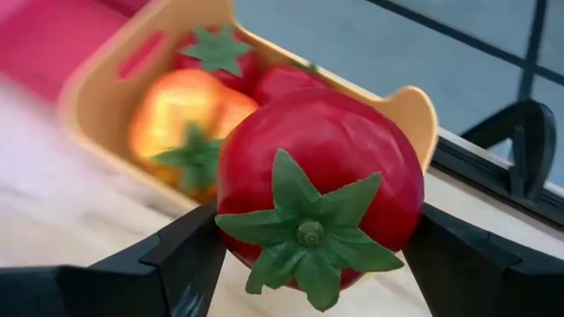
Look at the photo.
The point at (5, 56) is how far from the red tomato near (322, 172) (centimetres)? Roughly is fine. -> 33
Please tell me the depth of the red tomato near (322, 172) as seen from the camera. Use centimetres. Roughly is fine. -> 8
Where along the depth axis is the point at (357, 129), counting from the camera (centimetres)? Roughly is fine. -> 8
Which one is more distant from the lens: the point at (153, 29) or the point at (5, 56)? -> point at (5, 56)
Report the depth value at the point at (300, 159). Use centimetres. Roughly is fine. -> 8
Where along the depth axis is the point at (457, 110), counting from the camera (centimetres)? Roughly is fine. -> 133
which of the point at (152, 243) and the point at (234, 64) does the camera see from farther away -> point at (234, 64)
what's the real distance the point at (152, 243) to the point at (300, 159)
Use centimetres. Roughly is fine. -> 4
